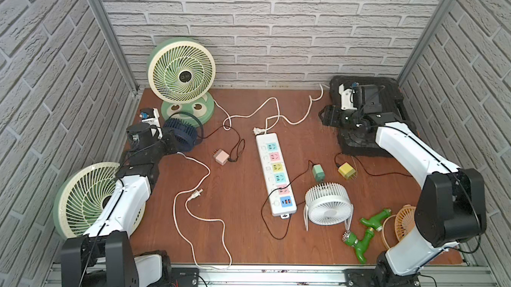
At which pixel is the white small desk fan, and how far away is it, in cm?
(327, 204), 77.2 cm
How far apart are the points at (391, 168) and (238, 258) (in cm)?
61.5
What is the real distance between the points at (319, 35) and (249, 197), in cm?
65.5
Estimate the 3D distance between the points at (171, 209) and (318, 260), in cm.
47.2
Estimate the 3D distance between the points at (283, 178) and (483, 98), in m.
0.63
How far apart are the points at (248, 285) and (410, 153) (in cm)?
57.1
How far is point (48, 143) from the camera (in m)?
0.76
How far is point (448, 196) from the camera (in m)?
0.46
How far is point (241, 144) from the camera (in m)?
1.04
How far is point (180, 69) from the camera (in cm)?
91.8
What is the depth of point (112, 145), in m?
1.09
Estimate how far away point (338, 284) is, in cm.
77.1
